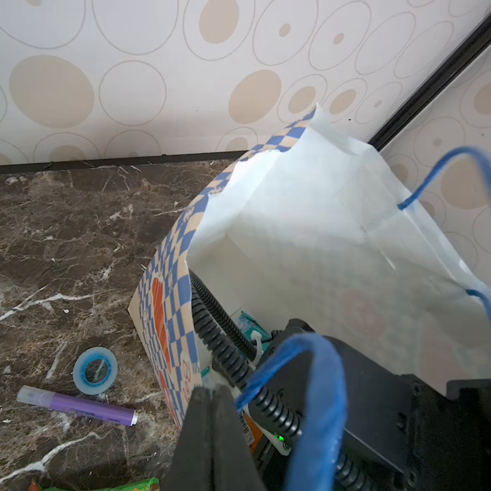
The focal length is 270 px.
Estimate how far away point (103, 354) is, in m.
0.333
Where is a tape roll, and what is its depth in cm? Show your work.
Pixel: (80, 374)
Opposite edges: (76, 361), (114, 380)
Apparent size = sqrt((114 - 76)^2 + (380 - 361)^2) = 42 px
Real size: about 5.0 cm
Depth = focal length * real size / apparent size = 270 * 5.0 / 42 = 32.1 cm
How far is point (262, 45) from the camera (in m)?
0.429
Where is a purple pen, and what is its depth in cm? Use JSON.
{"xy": [84, 412], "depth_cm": 31.0}
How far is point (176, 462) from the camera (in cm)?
6.4
